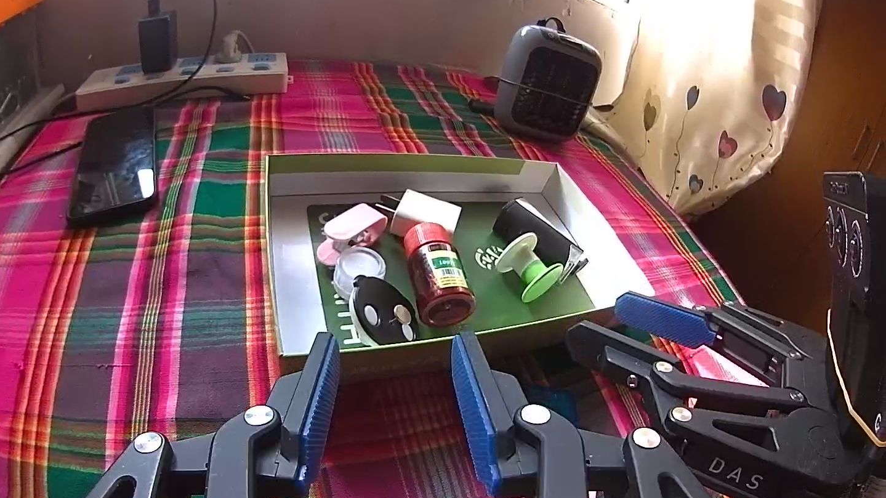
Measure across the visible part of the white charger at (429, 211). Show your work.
Physical size ≈ 5.0 cm
Edge pixels: (388, 214), (461, 210)
Apparent size = √((461 − 388)² + (214 − 210)²) = 73 px
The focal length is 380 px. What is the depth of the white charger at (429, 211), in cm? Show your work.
Distance = focal length × physical size / apparent size = 380 × 5.0 / 73 = 26.0 cm
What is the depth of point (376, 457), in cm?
15.1
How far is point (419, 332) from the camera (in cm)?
20.0
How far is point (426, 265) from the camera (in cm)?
19.9
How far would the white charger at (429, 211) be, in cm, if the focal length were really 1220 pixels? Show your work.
Distance = focal length × physical size / apparent size = 1220 × 5.0 / 73 = 83.6 cm
